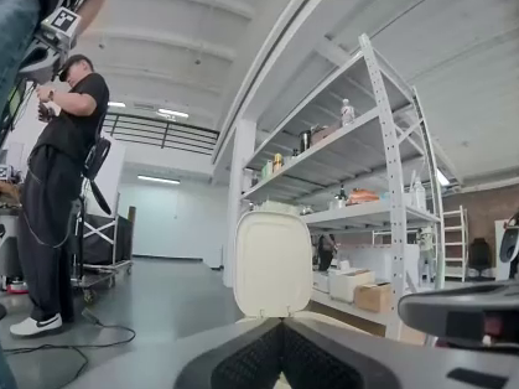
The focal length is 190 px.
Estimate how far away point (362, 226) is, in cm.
128.3
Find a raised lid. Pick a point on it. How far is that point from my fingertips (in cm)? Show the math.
Where the fingertips would meet: pixel (291, 309), depth: about 11.0 cm
Raised lid: pixel (273, 264), depth: about 40.4 cm
Forward = object depth - fingertip depth = 40.4 - 11.0 = 29.4 cm
Right of the fingertips: about -1.9 cm
Down from the fingertips: about 3.6 cm
Total distance = sqrt(forward^2 + right^2 + down^2) = sqrt(29.4^2 + (-1.9)^2 + 3.6^2) = 29.7 cm
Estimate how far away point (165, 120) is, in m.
3.869
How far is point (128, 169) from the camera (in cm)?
404.3
